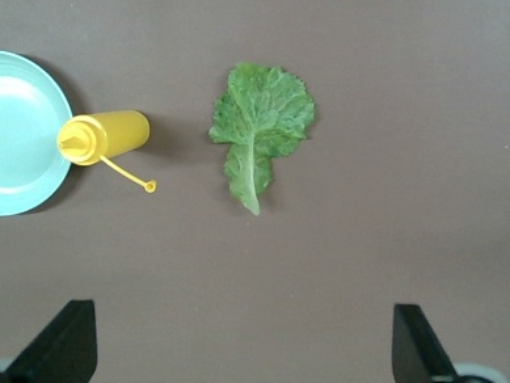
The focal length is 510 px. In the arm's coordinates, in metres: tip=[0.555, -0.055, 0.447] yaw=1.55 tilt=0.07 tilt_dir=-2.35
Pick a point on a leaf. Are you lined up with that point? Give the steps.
Leaf: pixel (262, 116)
Where the gripper would land: (290, 156)
Offset right in the image ≈ -0.031 m
Offset up in the image ≈ 0.049 m
Image right, in the arm's axes = (cos(yaw), sin(yaw)) = (cos(1.55), sin(1.55)) = (0.021, 1.000)
Image up, in the arm's axes = (-sin(yaw), cos(yaw)) = (-1.000, 0.021)
Move = offset right * image right + offset up * image up = -0.031 * (0.021, 1.000) + 0.049 * (-1.000, 0.021) = (-0.050, -0.030) m
Target = tip + move = (0.555, -0.055) + (-0.050, -0.030) = (0.505, -0.085) m
Length of the move = sqrt((-0.050)^2 + (-0.030)^2) = 0.058 m
Lined up (within 0.02 m)? 0.058 >= 0.02, so no
